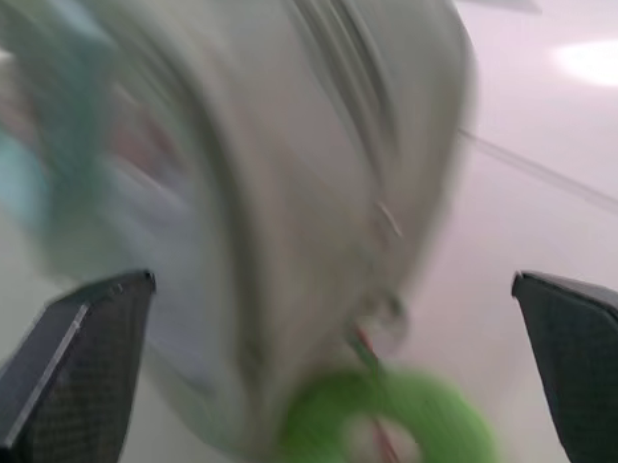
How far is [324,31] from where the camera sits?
113 mm

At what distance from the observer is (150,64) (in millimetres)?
99

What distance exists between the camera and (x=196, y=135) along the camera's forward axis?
0.340 feet

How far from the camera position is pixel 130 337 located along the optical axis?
0.284ft

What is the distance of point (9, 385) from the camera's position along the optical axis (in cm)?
5.9

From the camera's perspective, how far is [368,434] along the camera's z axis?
0.537ft

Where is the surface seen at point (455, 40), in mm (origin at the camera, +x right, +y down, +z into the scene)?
(38, -50, 141)

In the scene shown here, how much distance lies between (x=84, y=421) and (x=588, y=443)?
0.072 metres

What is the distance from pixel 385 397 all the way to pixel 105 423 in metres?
0.114

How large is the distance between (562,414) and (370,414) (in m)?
0.088

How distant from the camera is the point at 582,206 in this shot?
0.262 meters

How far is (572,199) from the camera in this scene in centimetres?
26.4

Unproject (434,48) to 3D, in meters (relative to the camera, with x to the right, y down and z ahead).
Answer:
(0.032, -0.046, 0.136)

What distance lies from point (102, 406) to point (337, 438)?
0.107 meters

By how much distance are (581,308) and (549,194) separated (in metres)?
0.203

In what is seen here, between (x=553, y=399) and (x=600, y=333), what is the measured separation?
19 mm

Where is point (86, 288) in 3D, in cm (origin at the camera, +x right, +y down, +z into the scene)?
(-3.4, 0.9, 8.0)

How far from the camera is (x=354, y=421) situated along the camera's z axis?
0.166 metres
